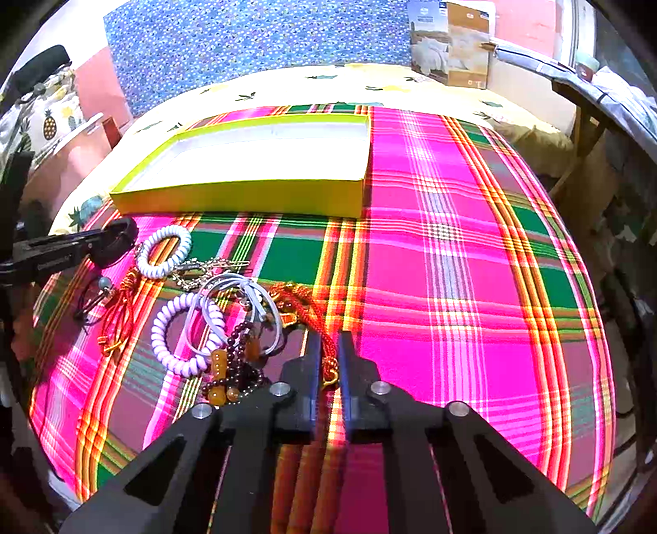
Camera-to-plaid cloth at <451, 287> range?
0.146 m
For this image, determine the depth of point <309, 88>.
0.771 m
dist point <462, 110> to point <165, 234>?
0.891 m
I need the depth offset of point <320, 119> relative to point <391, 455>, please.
0.205 m
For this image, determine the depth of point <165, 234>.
0.183 m
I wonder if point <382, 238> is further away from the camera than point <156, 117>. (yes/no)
no
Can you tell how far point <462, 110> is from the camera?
0.614 m
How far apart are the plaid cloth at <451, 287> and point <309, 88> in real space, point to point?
0.965 m
